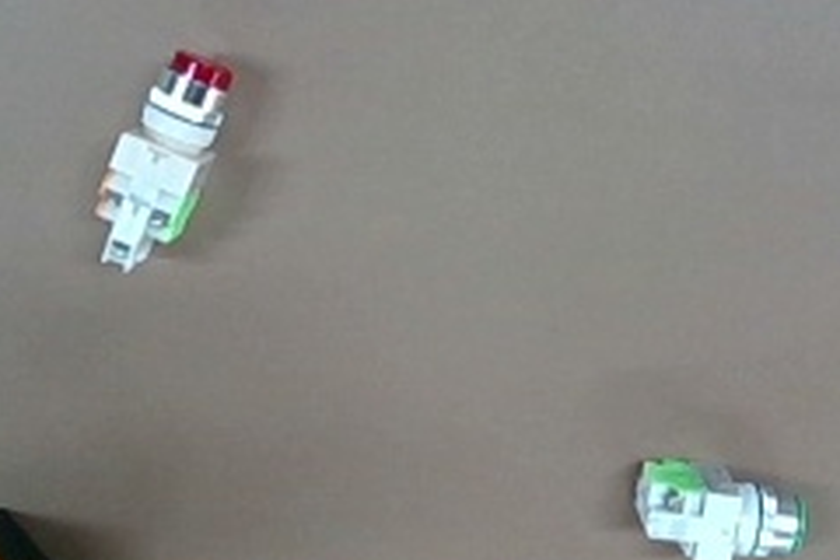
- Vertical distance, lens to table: 21 inches
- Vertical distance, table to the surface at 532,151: 0 inches
